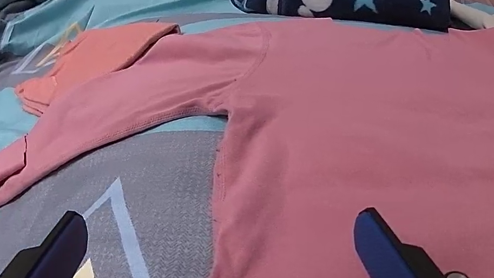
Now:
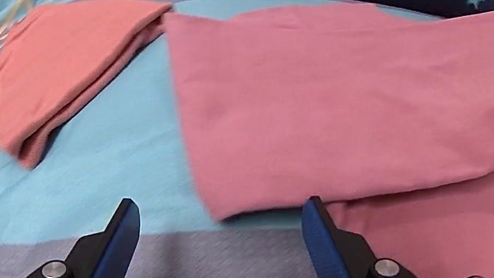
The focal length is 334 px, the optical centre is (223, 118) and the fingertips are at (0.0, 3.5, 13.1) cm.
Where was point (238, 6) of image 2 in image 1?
[225, 26]
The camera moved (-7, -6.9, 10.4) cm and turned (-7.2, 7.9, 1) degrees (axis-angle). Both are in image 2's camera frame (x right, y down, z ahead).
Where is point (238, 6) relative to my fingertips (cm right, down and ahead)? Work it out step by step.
In image 1: (225, 26)
Lens distortion: small
Corrected for the turn = (225, 26) rotated by (7.2, -7.9, -1) degrees = (176, -22)
Disparity in x = 176 − 238 = -62 px
Pixels from centre = 176 − 223 = -47 px
Depth = (focal length × move right − pixels from centre × move ahead) / disparity = (334 × (-7) − (-47) × 10.4) / (-62) = (-2338 − (-488.8)) / (-62) = -1849.2 / (-62) = 29.8 cm
Right of the camera ≈ 1.5 cm
Down from the camera ≈ -10.4 cm
Offset = (right, down, depth) − fingertips = (1.5, -10.4, 29.8) − (0.0, 3.5, 13.1) = (1.5, -13.9, 16.7) cm
Would closing now pinch that exact spot? no
